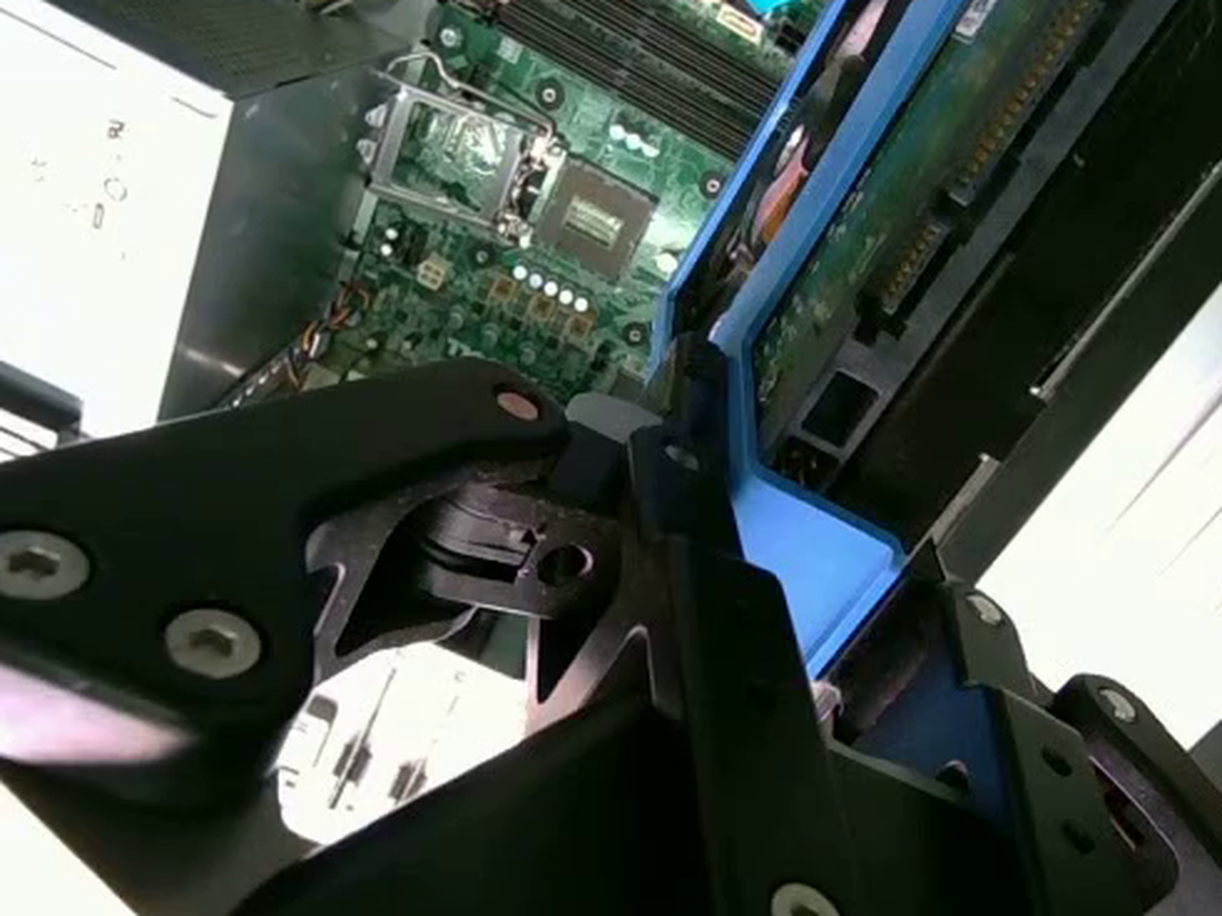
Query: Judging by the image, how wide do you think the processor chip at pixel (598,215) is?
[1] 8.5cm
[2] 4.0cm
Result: 2
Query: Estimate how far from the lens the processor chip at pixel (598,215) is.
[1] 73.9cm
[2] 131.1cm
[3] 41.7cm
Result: 3
